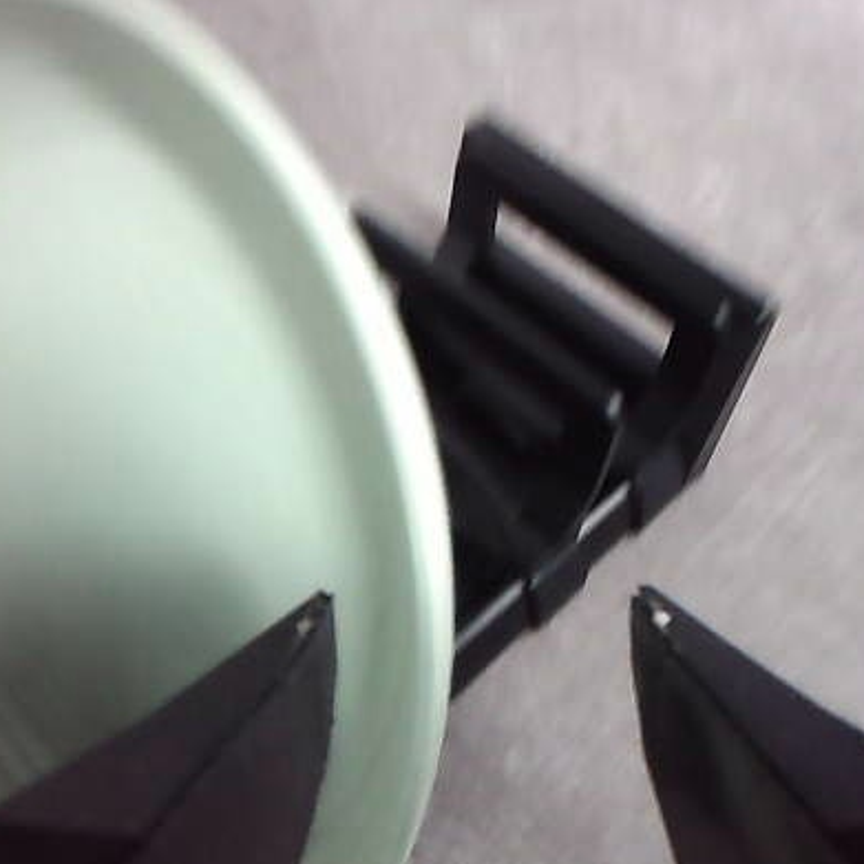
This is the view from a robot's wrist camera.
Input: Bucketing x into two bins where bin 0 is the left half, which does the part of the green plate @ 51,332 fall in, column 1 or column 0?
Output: column 0
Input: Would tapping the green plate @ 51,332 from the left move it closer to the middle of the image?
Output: yes
